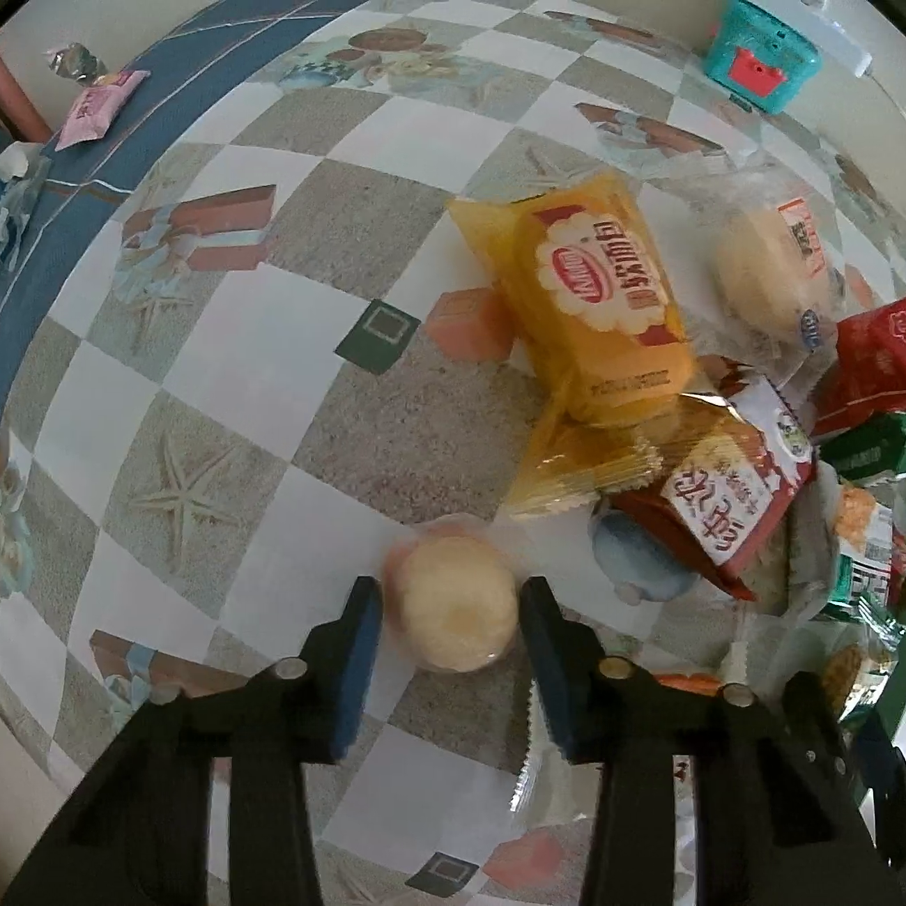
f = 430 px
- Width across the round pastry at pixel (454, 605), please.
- The round pastry at pixel (454, 605): about 1.5 in.
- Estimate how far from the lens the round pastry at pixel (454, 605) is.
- It's roughly 4.4 in from the lens.
